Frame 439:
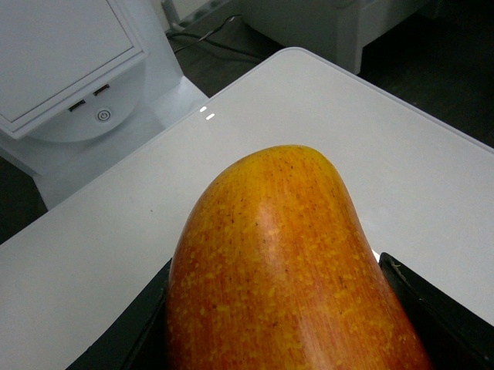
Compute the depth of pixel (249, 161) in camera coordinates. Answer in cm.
Its depth is about 9 centimeters.

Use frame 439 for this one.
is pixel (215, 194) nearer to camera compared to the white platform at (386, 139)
Yes.

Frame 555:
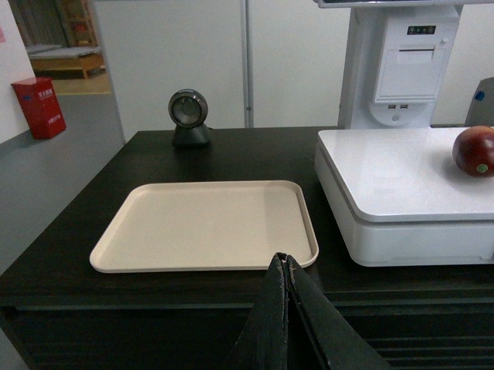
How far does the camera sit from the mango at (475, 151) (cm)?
I'd estimate 38 centimeters.

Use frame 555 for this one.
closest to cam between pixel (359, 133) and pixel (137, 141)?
The closer one is pixel (359, 133).

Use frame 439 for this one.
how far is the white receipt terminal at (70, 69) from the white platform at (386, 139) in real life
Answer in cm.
Straight line: 24 centimeters.

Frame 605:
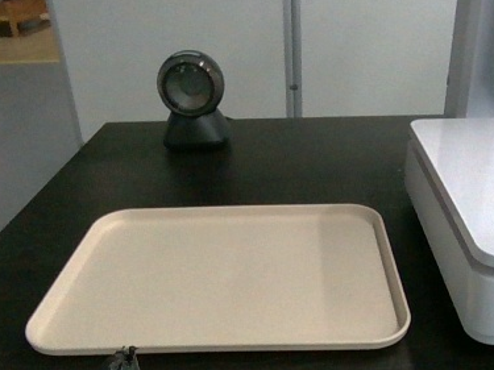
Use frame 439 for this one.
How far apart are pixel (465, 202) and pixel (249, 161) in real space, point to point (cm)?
Roughly 16 centimeters in a straight line.

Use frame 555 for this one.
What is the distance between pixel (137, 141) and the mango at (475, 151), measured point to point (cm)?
It comes to 71 centimeters.

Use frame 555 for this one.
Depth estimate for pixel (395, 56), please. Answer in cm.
It's 56 centimeters away.

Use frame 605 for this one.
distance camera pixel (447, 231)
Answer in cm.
It's about 41 centimeters away.

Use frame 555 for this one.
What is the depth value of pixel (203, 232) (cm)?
About 47 centimeters from the camera.

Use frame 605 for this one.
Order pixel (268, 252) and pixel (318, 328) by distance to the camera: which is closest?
Pixel (318, 328), I think.

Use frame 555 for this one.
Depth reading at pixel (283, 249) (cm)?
The camera is 43 centimeters from pixel (283, 249).

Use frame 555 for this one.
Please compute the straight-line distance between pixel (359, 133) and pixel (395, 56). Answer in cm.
~15 centimeters

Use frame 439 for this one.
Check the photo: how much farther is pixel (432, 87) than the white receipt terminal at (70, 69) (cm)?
Estimated 12 centimeters.

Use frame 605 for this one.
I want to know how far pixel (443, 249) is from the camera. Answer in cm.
Roughly 42 centimeters from the viewpoint.

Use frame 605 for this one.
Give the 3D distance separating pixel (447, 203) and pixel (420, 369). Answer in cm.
Best guess: 14 centimeters.

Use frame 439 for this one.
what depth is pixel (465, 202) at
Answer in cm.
Roughly 19 centimeters from the viewpoint.

